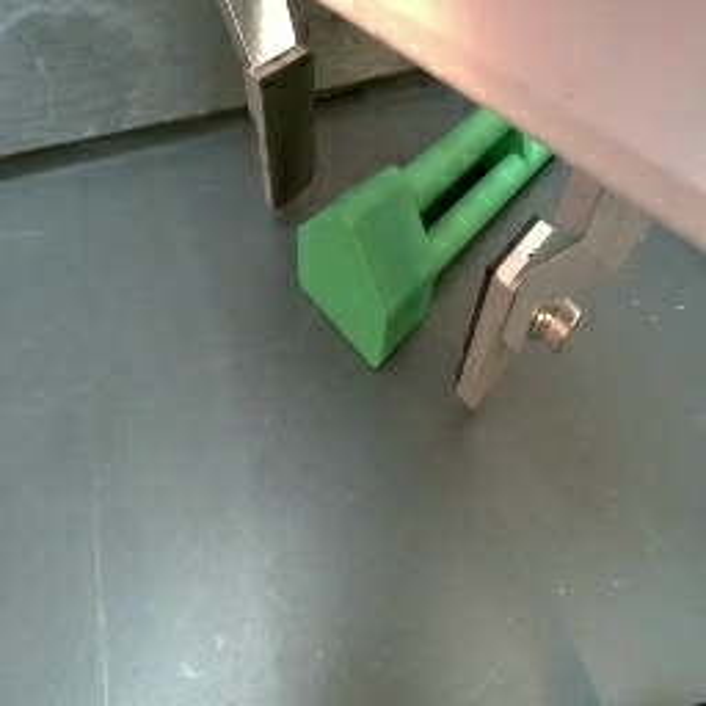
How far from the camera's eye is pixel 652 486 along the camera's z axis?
0.130m

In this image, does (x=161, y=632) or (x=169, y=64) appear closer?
(x=161, y=632)

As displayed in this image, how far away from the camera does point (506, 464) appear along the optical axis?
13.2 cm

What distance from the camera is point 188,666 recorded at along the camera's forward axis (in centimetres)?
10.6

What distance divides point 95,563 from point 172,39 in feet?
0.520

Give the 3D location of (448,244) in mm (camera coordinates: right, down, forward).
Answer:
(36, -29, 151)

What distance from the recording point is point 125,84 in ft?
0.594

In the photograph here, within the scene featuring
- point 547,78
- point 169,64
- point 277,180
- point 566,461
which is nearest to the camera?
point 547,78

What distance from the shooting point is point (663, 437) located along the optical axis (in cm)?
13.8

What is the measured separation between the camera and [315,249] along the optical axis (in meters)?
0.139

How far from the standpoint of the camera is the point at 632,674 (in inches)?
4.27

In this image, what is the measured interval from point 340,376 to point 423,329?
0.033 meters

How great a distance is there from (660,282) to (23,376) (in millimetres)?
232

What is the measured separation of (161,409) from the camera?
0.136 metres

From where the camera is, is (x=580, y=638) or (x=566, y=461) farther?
(x=566, y=461)

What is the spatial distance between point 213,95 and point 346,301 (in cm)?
10.8

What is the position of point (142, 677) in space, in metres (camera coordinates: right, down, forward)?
(-0.049, 0.059, 0.104)

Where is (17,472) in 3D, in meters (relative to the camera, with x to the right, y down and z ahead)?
(-0.096, 0.026, 0.125)

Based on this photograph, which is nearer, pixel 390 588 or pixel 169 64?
pixel 390 588

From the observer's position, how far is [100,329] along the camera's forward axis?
0.148 m

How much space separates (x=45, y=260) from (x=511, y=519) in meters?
0.177

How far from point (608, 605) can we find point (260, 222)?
0.495ft

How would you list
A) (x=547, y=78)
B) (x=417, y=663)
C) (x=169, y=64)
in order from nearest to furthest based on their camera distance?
(x=547, y=78) < (x=417, y=663) < (x=169, y=64)
